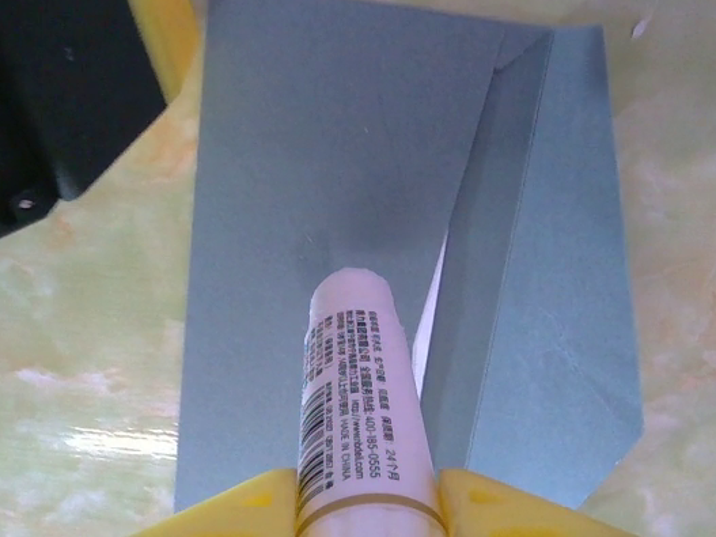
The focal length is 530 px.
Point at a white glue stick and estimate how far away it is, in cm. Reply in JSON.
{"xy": [368, 526], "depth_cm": 7.4}
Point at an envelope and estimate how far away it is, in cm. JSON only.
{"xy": [375, 133], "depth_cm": 17.6}
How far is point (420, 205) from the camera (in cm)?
18.0
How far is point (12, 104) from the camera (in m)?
0.121
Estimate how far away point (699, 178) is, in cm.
17.7
